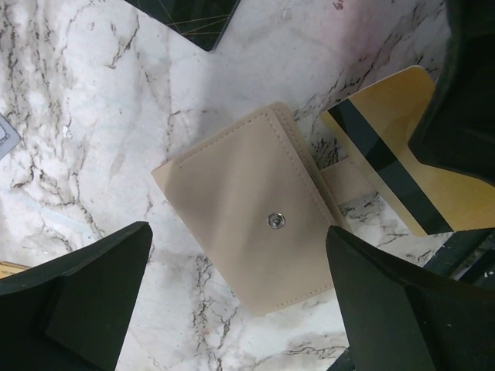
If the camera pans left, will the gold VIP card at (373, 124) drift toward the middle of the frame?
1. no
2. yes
1.
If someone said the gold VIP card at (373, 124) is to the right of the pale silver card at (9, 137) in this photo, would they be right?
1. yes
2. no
1.
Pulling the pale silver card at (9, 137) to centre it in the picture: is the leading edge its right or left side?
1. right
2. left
1.
